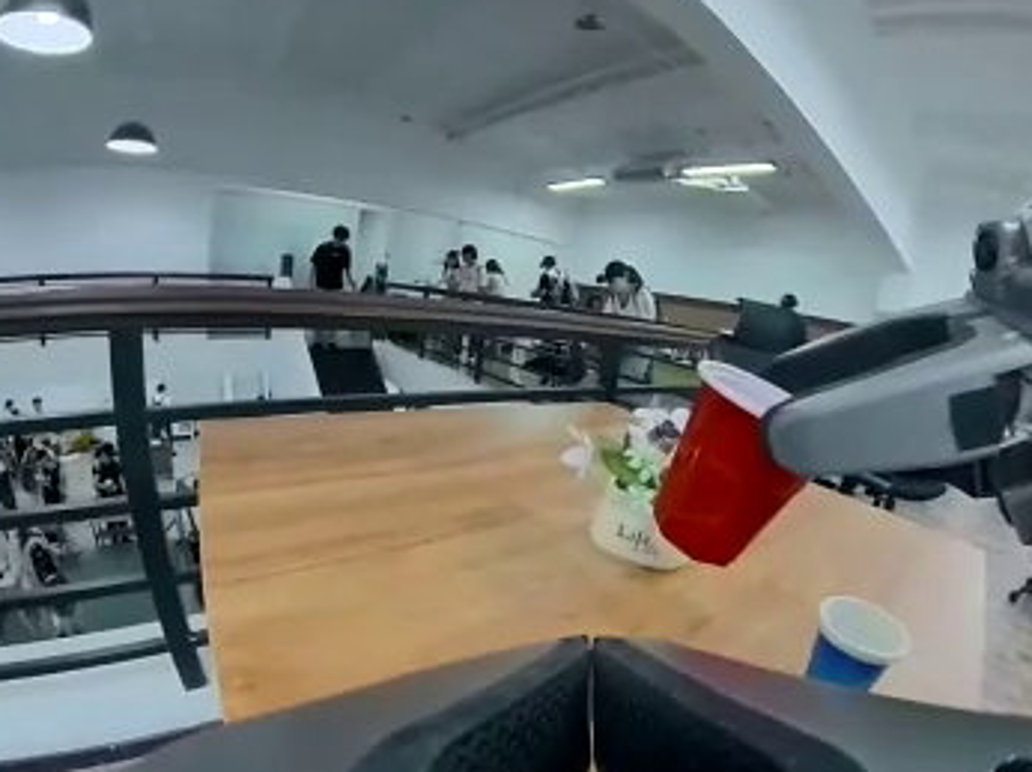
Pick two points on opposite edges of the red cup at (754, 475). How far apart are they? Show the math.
True span ≈ 5.1 cm
Opposite edges: (679, 451), (798, 490)
Span in the image = √((798 - 679)² + (490 - 451)²) = 125 px
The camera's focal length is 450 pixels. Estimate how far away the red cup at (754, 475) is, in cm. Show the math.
Depth = focal length · true span / span in the image = 450 · 5.1 / 125 = 18.4 cm
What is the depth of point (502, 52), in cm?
355.3
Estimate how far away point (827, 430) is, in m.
0.13
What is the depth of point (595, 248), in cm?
594.5
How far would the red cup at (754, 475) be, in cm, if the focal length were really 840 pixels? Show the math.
Depth = focal length · true span / span in the image = 840 · 5.1 / 125 = 34.3 cm
